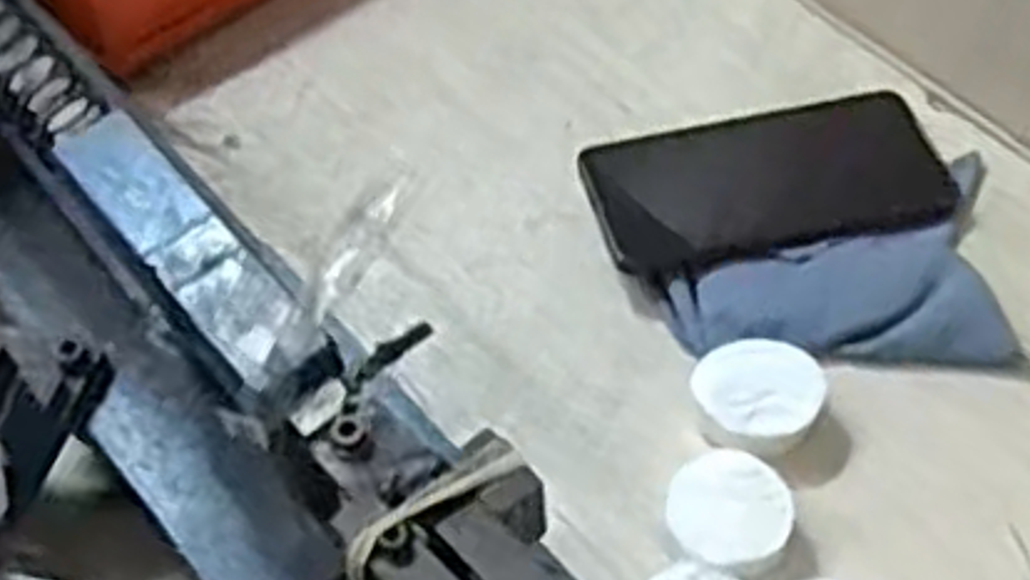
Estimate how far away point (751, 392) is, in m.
0.556
